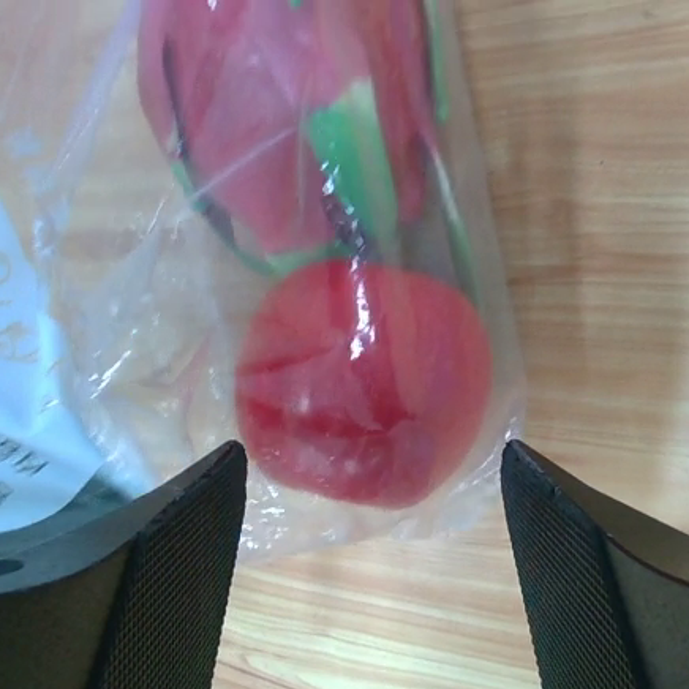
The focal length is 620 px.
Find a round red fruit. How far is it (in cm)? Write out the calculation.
Pixel: (361, 380)
Edge pixels: (336, 499), (388, 268)
Size in pixels = √((388 - 336)² + (499 - 268)²) = 237 px
Real size ≈ 7.1 cm
Distance = focal length × real size / size in pixels = 620 × 7.1 / 237 = 18.6 cm
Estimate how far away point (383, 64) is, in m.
0.209
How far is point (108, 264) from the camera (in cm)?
29.4
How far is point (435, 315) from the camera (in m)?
0.187
